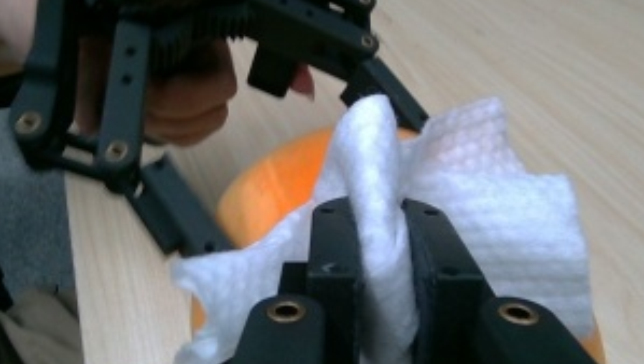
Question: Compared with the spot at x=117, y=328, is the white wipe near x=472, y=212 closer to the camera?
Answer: yep

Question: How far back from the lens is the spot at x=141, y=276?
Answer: 248 millimeters

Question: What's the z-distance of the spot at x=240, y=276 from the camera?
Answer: 98 millimeters

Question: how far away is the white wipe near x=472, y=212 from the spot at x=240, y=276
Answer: 52 millimeters

